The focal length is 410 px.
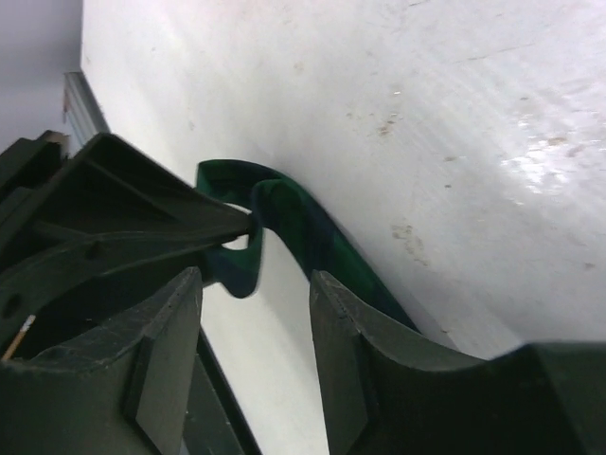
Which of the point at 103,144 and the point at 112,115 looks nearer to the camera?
the point at 103,144

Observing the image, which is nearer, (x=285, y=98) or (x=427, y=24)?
(x=427, y=24)

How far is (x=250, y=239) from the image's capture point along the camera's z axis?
0.194m

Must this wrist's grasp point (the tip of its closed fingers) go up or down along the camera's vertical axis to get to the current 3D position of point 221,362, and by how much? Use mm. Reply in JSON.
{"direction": "down", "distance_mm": 94}

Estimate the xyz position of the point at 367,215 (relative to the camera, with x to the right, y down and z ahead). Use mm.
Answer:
(29, -5, 190)

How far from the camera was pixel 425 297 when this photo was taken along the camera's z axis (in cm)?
17.4

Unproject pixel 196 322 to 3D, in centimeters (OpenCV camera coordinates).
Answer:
(-3.5, 3.1, 13.2)

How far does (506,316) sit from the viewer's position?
0.151m

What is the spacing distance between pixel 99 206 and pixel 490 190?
0.148 metres

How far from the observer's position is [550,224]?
13.5 cm

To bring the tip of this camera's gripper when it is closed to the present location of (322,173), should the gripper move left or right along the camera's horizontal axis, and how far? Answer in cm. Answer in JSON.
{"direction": "right", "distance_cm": 2.7}

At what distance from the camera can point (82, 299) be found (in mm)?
168

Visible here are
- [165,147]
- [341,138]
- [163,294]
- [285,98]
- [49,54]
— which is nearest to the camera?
[163,294]

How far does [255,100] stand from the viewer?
0.238m

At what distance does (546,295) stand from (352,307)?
0.075 meters

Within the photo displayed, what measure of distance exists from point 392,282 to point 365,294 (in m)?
0.014

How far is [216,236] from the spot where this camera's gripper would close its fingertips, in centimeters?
3.9

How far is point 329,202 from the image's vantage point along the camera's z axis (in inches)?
8.15

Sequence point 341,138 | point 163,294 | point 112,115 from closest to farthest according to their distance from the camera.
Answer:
point 163,294 < point 341,138 < point 112,115

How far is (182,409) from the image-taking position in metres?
0.109

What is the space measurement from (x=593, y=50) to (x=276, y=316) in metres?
0.201

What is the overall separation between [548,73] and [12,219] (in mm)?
170

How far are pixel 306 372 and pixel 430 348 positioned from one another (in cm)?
18.3

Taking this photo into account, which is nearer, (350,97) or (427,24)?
(427,24)

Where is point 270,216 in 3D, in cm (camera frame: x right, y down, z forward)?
(-1.8, -0.6, 22.5)

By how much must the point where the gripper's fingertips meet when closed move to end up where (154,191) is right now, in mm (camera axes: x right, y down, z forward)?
(-50, -34, 34)

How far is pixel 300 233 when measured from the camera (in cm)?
21.9
